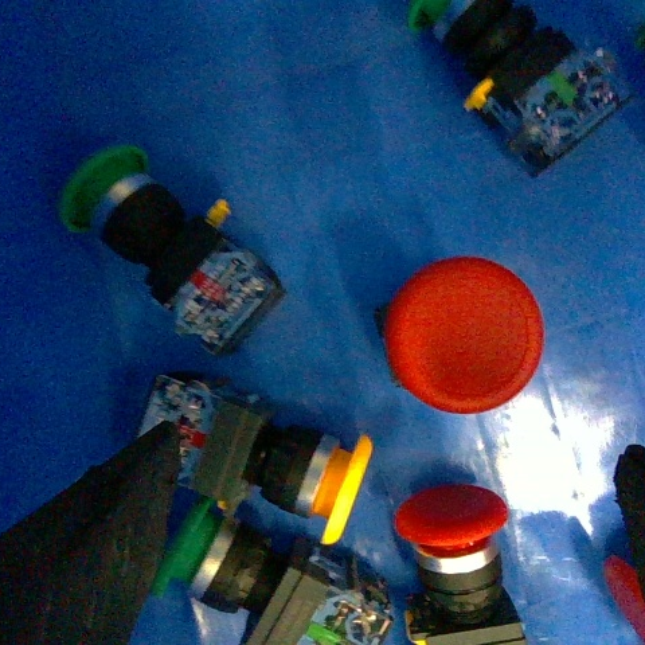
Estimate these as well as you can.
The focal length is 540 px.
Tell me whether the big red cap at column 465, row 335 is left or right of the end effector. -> Right, judging by the image.
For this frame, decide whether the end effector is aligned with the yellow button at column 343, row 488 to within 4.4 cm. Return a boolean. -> False
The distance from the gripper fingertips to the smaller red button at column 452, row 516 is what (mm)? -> It measures 82 mm.
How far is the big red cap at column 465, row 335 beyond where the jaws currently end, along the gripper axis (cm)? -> Roughly 3.0 cm ahead of the tips.
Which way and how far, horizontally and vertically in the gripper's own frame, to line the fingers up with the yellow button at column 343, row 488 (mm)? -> Move 9 mm left and 56 mm down.
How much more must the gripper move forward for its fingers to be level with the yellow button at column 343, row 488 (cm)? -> About 4.1 cm.
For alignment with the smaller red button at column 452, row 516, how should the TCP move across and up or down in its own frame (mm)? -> Go 25 mm right and 67 mm down.
